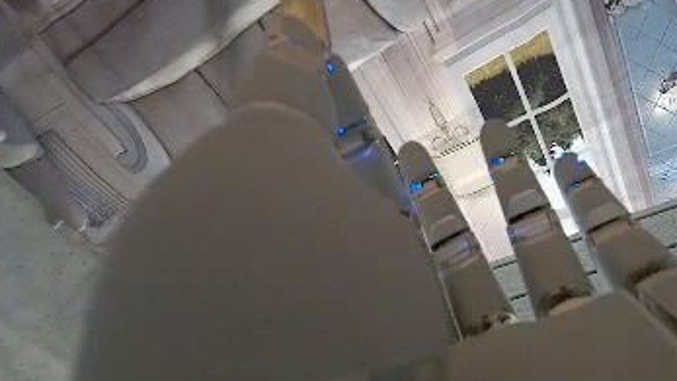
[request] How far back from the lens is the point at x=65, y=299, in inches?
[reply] Around 43.9 inches.
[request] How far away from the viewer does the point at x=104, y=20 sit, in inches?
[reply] Around 34.8 inches.
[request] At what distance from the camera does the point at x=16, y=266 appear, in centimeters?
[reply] Around 105.1 centimeters.
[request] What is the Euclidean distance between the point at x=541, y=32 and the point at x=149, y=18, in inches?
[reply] Around 27.3 inches.
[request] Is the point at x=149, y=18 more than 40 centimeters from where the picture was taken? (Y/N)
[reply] Y.
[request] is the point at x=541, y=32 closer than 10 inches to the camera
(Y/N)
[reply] N.
